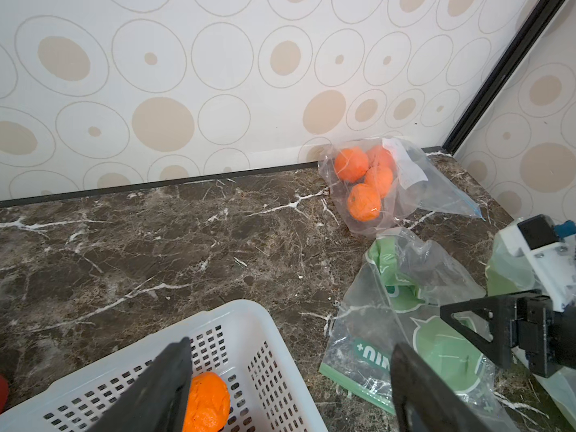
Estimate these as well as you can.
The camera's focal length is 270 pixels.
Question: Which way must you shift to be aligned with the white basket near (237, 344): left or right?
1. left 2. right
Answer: 1.

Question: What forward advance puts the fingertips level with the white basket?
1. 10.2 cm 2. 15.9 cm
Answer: 2.

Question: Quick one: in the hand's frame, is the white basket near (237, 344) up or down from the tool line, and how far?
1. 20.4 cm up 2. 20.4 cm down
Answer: 2.

